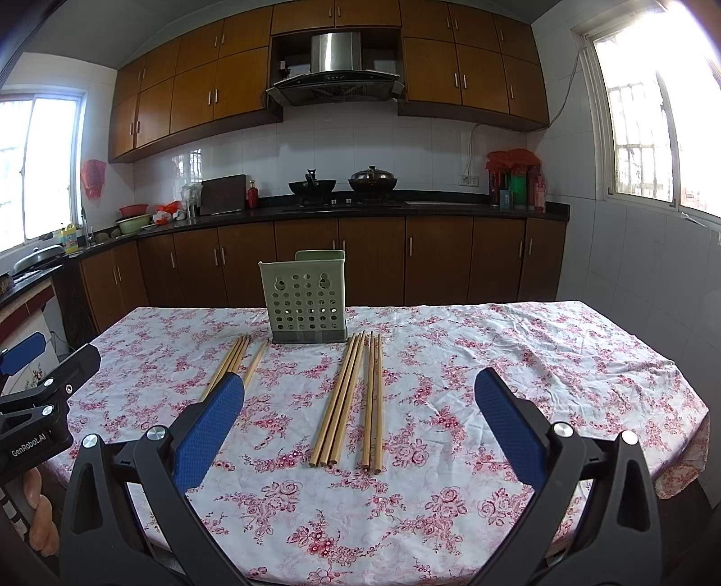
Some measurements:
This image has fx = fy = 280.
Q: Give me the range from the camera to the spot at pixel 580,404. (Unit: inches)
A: 9.8 in.
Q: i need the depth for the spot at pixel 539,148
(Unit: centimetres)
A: 157.7 cm.
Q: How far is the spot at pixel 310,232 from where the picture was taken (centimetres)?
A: 148.0 cm.
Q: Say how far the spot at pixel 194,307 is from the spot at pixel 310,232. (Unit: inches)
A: 37.6 in.
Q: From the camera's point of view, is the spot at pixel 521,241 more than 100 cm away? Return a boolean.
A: True
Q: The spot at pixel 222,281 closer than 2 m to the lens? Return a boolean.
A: True
